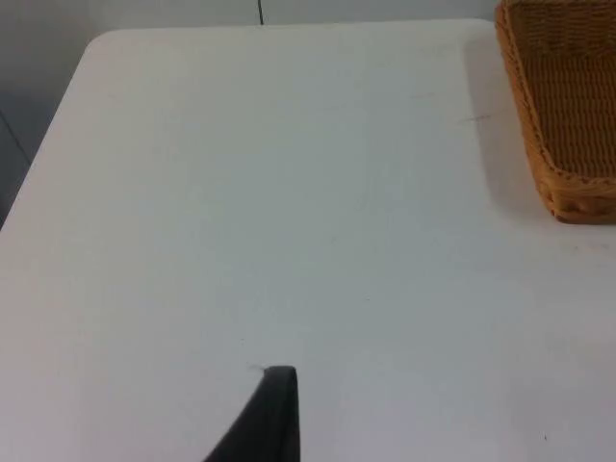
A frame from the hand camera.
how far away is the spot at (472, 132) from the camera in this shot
roughly 59.8 centimetres
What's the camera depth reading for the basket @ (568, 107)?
roughly 61.4 centimetres
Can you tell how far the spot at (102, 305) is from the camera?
roughly 47.8 centimetres
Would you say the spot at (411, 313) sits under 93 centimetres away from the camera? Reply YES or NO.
YES
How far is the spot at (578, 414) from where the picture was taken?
roughly 40.5 centimetres
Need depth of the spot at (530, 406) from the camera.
roughly 41.0 centimetres
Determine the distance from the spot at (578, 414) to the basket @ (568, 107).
roughly 34.1 centimetres
